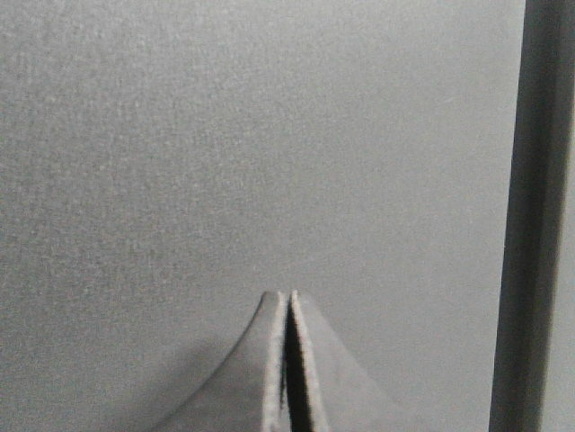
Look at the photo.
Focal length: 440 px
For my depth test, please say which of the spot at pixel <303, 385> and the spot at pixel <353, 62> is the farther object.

spot at pixel <353, 62>

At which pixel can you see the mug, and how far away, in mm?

not visible

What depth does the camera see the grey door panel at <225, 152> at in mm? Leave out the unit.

157

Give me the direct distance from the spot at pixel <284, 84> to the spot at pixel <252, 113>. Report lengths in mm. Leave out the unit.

19

